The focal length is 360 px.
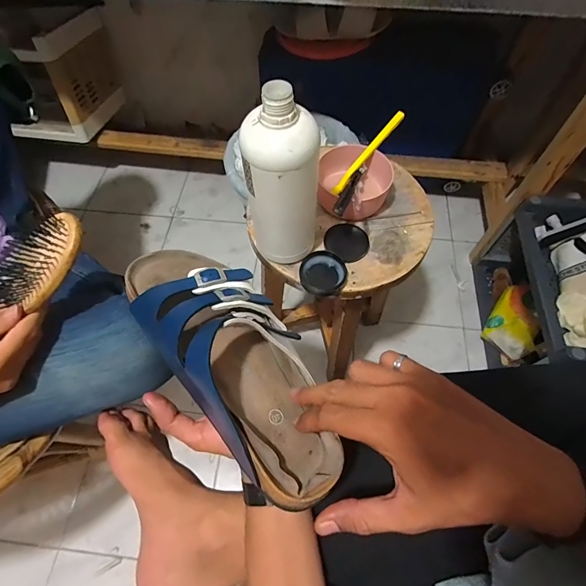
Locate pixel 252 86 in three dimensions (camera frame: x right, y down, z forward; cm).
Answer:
(-13.8, -69.7, 123.1)

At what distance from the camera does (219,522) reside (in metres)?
0.35

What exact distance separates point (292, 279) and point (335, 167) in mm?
201

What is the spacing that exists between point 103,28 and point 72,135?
33.2 centimetres

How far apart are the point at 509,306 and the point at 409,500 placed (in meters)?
0.85

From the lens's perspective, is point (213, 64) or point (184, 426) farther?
point (213, 64)

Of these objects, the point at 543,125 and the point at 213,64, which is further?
the point at 213,64

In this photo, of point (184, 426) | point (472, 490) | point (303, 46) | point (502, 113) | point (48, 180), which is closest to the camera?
point (472, 490)

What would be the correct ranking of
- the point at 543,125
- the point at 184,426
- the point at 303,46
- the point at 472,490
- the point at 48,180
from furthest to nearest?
the point at 48,180
the point at 543,125
the point at 303,46
the point at 184,426
the point at 472,490

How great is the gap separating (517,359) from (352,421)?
32.80 inches

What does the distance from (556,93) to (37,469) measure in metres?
1.49

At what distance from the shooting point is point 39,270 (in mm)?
351

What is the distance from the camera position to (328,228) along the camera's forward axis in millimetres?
549

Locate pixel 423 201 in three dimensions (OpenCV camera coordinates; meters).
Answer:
(0.205, -0.144, 0.572)

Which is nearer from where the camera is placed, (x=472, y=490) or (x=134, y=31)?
(x=472, y=490)

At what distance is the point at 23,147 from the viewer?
116.8cm

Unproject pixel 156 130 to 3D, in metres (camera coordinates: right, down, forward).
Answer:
(-0.523, -0.620, 1.391)

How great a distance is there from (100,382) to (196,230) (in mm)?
818

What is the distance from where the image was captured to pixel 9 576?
736mm

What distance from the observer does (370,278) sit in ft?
1.65

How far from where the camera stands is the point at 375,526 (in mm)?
235

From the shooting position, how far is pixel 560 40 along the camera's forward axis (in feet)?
2.97

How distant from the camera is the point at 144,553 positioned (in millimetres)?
360
